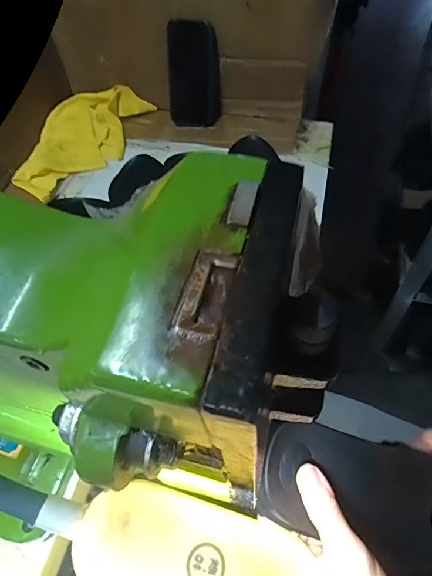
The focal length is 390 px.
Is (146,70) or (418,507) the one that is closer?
(418,507)

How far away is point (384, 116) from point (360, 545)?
115.0 centimetres

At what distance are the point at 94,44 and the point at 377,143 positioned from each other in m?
0.840

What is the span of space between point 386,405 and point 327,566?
1131 mm

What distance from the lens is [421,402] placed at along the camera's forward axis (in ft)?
3.914

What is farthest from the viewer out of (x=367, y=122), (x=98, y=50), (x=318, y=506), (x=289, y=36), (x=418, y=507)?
(x=367, y=122)

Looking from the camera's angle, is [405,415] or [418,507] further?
[405,415]

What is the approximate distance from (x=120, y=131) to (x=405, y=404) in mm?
1124

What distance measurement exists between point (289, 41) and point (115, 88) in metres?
0.348

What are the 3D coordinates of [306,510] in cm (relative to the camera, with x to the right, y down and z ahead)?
(5.8, 14.2, 24.9)

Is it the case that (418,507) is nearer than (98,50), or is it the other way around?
(418,507)

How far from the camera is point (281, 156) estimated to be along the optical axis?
0.694 metres

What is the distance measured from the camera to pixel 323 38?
1056 mm

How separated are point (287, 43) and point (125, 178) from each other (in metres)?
0.373

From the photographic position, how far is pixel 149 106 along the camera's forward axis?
0.792 m

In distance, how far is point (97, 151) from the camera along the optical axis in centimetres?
73.5

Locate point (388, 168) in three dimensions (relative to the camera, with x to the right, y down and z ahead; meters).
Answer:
(0.529, -0.367, 1.191)

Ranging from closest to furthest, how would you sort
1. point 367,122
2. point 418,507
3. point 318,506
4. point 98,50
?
1. point 318,506
2. point 418,507
3. point 98,50
4. point 367,122

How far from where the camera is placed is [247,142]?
694 mm

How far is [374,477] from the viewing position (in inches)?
11.31

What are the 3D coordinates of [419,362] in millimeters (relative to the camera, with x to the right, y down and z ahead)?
(560, 204, 1071)

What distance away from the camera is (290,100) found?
28.61 inches

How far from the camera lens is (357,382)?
124.5 centimetres
